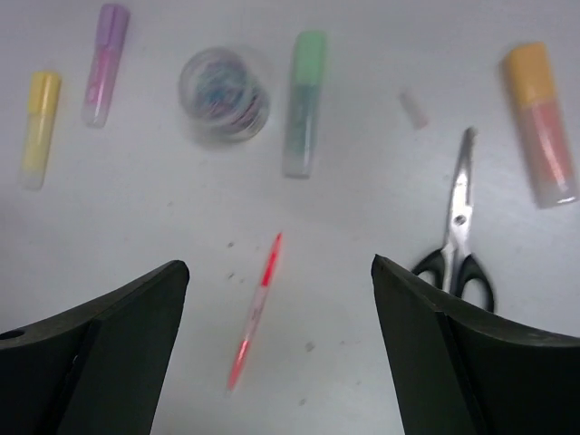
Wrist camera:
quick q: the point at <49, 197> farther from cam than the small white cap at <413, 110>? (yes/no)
Yes

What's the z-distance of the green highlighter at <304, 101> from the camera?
I'd estimate 290 millimeters.

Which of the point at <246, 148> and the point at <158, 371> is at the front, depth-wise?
The point at <158, 371> is the nearer one.

